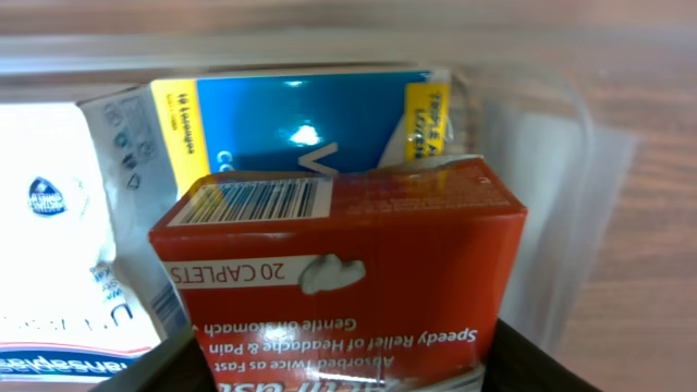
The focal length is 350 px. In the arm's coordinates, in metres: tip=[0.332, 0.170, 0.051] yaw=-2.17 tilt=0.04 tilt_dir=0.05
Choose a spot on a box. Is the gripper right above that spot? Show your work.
Box: at (340, 271)
Going straight down, the gripper lands at: (349, 221)
Error right in the picture: about 0.000 m
Error up in the picture: about 0.032 m, ignoring height (the point only appears below the landing spot because of the viewpoint)
Picture right, in the arm's axes = (cos(yaw), sin(yaw)) = (cos(-2.17), sin(-2.17)) = (-0.564, -0.826)
Picture up, in the arm's axes = (-sin(yaw), cos(yaw)) = (0.826, -0.564)
Move = error right * picture right + error up * picture up = 0.000 * (-0.564, -0.826) + 0.032 * (0.826, -0.564) = (0.026, -0.018) m
Target = tip + move = (0.332, 0.170) + (0.026, -0.018) = (0.358, 0.152) m
Distance to move = sqrt(0.026^2 + (-0.018)^2) = 0.032 m
Lined up (within 0.02 m)? 0.032 >= 0.02, so no
